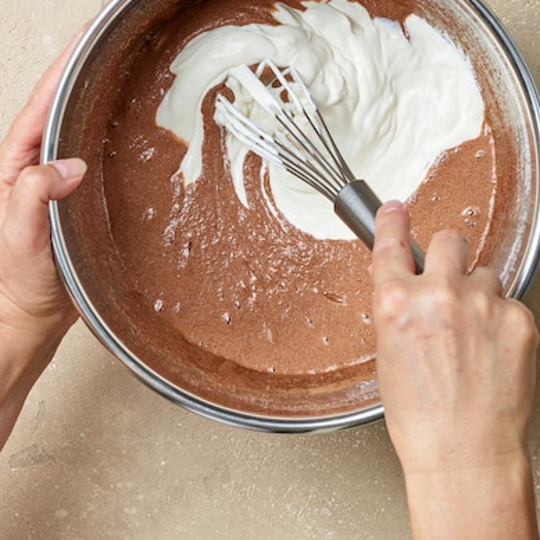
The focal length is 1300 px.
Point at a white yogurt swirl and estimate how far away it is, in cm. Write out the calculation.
Pixel: (349, 92)
Edge pixels: (168, 92), (482, 106)
Size in pixels = √((482 − 168)² + (106 − 92)²) = 314 px
True size ≈ 17.1 cm
Distance from the camera = focal length × true size ÷ size in pixels = 1300 × 17.1 ÷ 314 = 70.8 cm
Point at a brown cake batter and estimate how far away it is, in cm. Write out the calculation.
Pixel: (251, 247)
Edge pixels: (115, 111), (374, 342)
Size in pixels = √((374 − 115)² + (342 − 111)²) = 347 px
True size ≈ 18.9 cm
Distance from the camera = focal length × true size ÷ size in pixels = 1300 × 18.9 ÷ 347 = 70.8 cm
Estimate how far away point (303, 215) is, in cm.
72.0
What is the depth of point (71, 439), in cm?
76.2
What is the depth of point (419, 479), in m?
0.58
